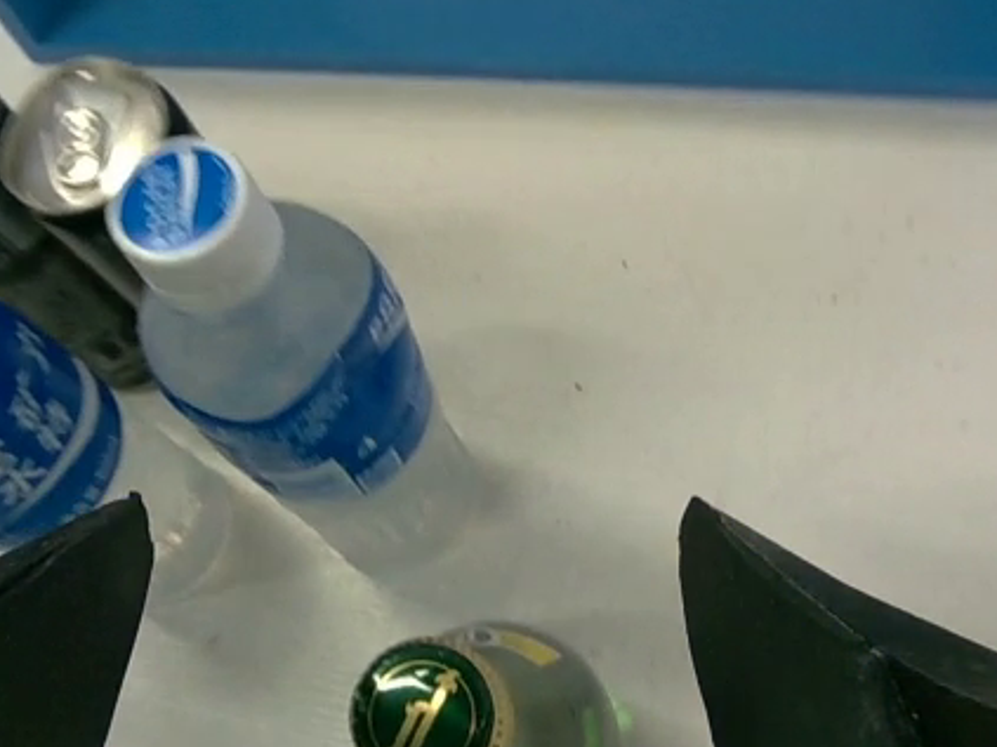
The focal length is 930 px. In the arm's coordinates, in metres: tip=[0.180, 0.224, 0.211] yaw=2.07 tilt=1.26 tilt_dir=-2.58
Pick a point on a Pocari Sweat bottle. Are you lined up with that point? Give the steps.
Pocari Sweat bottle: pixel (279, 342)
Spot straight below the gripper: (494, 621)
Error right in the picture ≈ -0.039 m
Error up in the picture ≈ 0.054 m
Picture right, in the arm's axes = (cos(yaw), sin(yaw)) = (cos(2.07), sin(2.07)) = (-0.479, 0.878)
Picture up, in the arm's axes = (-sin(yaw), cos(yaw)) = (-0.878, -0.479)
Move = error right * picture right + error up * picture up = -0.039 * (-0.479, 0.878) + 0.054 * (-0.878, -0.479) = (-0.029, -0.060) m
New position = tip + move = (0.180, 0.224) + (-0.029, -0.060) = (0.151, 0.164) m
Distance to move = sqrt((-0.029)^2 + (-0.060)^2) = 0.067 m
Lined up (within 0.02 m)? 0.067 >= 0.02, so no
